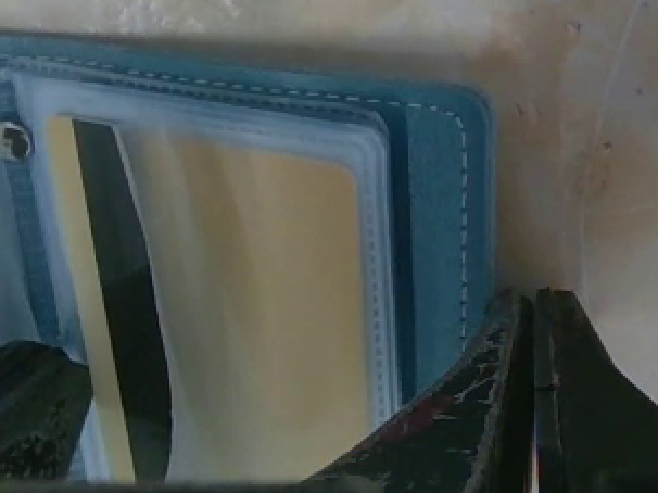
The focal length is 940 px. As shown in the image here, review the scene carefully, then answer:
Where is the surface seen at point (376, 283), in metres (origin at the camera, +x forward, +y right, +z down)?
(0.135, 0.007, 0.005)

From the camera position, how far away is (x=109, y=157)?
15.1cm

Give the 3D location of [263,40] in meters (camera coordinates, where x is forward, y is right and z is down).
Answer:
(0.146, -0.009, -0.031)

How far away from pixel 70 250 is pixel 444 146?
66mm

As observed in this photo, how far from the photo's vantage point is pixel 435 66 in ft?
0.453

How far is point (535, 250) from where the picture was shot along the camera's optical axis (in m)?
0.145

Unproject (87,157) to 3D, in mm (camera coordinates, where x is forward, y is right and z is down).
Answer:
(153, -35, -14)

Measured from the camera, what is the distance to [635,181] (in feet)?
0.442

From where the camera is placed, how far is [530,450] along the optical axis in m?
0.093

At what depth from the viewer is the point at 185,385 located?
0.163 meters

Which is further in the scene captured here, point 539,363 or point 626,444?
point 539,363

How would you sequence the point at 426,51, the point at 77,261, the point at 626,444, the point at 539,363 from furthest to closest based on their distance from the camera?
1. the point at 77,261
2. the point at 426,51
3. the point at 539,363
4. the point at 626,444

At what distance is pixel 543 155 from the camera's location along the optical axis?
0.453 feet

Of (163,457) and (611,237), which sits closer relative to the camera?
(611,237)

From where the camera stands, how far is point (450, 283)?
137 millimetres

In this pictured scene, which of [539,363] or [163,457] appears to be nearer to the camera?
[539,363]

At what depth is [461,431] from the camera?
0.089 meters

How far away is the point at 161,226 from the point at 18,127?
28 mm

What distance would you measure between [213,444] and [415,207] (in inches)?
2.31

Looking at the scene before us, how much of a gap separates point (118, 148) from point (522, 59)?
0.201ft

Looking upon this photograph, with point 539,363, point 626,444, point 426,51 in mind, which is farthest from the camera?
point 426,51

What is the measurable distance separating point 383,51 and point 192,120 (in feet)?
0.094
